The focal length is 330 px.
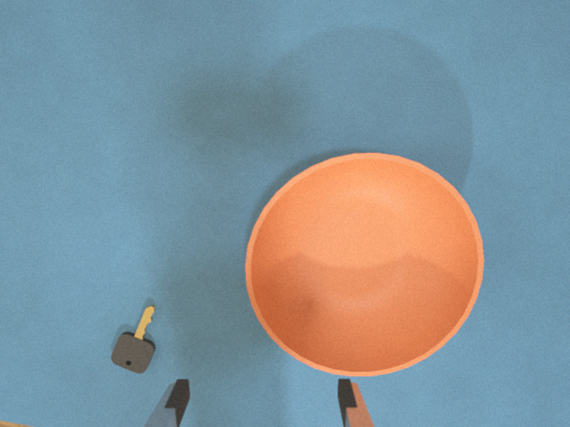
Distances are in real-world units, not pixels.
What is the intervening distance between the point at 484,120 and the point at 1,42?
0.289 metres

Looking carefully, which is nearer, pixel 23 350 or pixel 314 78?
pixel 314 78

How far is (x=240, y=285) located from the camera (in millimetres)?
223

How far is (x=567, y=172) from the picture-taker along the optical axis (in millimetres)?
203

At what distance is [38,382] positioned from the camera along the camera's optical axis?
24.1 centimetres

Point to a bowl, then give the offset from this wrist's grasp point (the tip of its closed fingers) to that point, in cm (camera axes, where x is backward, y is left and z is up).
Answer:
(364,264), offset (-7.8, -6.0, 3.8)

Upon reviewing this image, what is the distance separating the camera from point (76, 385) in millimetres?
241

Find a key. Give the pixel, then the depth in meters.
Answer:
(135,346), 0.230 meters

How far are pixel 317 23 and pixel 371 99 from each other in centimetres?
5.3

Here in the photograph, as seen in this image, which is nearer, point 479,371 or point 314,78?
point 314,78

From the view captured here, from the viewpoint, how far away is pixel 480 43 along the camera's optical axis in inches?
7.45

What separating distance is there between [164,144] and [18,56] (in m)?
0.098

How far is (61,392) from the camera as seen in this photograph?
0.243 metres

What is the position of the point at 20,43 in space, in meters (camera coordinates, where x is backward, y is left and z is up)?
(-0.194, 0.155, 0.100)

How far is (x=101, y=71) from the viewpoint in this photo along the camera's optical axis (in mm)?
197

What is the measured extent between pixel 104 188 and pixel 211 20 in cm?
12.2

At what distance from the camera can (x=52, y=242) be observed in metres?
0.219

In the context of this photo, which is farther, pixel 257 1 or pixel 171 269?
pixel 171 269

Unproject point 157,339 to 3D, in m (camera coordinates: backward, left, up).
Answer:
(-0.232, 0.090, -0.089)
